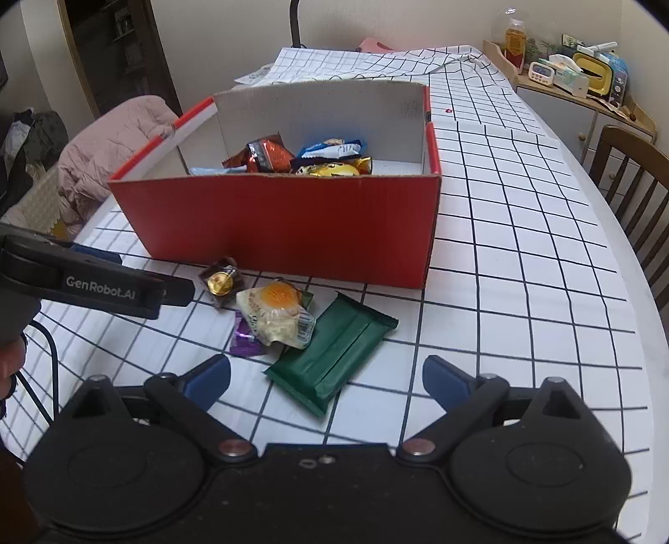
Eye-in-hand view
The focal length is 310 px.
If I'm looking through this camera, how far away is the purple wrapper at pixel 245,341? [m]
0.223 meters
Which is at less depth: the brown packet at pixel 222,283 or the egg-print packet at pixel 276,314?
The egg-print packet
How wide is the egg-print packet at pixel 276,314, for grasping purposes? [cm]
3.9 centimeters
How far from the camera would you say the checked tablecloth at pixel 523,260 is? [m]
0.253 meters
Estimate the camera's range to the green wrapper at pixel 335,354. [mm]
207 millimeters
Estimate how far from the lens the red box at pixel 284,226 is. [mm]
216 millimeters
